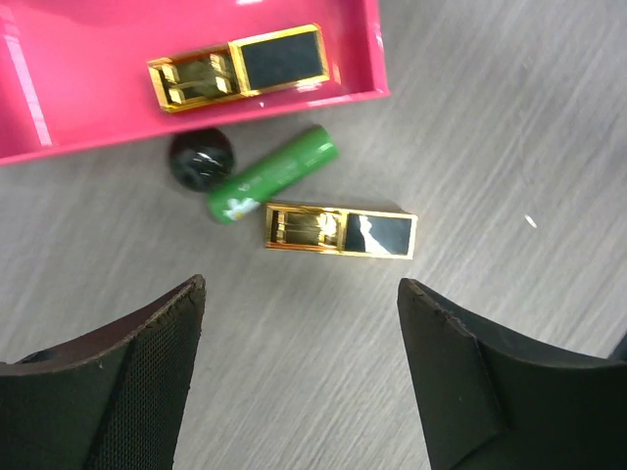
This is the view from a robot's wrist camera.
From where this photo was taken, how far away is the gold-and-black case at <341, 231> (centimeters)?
Around 19.1cm.

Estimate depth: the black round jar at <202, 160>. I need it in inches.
Somewhere near 6.6in.

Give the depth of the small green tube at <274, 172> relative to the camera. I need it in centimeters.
Roughly 18.7cm.

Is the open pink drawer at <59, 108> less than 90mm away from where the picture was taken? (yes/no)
no

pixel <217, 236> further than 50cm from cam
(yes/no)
no

